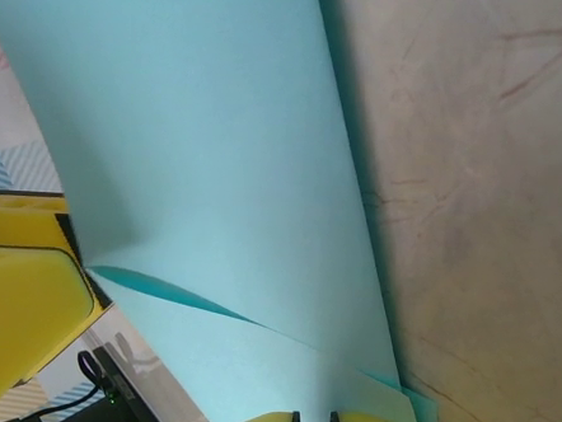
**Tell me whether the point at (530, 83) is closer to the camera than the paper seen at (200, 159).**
yes

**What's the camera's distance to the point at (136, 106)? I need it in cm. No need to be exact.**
About 9 cm from the camera.

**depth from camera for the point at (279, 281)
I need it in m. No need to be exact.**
Looks like 0.08 m.

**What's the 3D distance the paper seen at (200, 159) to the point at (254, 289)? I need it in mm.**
They're about 25 mm apart.

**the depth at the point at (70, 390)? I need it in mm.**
It's 709 mm away.

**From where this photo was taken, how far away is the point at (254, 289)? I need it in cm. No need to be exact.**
9 cm from the camera.

